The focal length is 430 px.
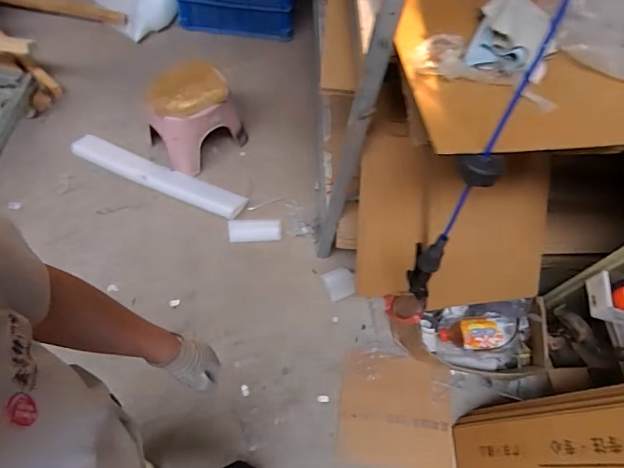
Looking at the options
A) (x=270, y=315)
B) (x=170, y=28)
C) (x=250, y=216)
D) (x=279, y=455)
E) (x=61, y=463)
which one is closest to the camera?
(x=61, y=463)

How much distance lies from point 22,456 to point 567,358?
1.484m

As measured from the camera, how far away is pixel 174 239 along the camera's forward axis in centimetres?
160.3

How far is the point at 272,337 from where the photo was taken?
57.29 inches

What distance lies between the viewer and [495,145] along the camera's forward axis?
66.4 cm

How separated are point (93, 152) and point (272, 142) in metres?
0.692

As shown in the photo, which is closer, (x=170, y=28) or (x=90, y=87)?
(x=90, y=87)

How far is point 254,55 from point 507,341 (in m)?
1.540

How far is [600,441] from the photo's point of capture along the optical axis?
2.799 ft

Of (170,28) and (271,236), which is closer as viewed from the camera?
(271,236)

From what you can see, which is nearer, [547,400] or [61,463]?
[61,463]

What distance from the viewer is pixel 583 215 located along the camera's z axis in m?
1.250

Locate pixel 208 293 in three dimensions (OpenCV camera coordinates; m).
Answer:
(-0.363, 0.209, 1.522)

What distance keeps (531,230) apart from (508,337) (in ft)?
1.124

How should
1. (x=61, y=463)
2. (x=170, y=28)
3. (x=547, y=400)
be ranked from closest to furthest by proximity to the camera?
(x=61, y=463), (x=547, y=400), (x=170, y=28)

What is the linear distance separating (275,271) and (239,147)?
57.3cm

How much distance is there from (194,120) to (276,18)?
77.9 cm

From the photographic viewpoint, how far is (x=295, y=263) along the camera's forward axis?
61.39 inches

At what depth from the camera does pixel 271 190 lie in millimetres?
1713

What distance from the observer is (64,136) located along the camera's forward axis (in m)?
1.770

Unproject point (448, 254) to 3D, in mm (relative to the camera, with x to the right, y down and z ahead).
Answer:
(358, 53, 1135)

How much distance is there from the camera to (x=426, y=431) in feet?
4.330

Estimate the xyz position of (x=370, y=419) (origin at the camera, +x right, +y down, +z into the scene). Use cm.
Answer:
(18.3, 57.7, 134.0)
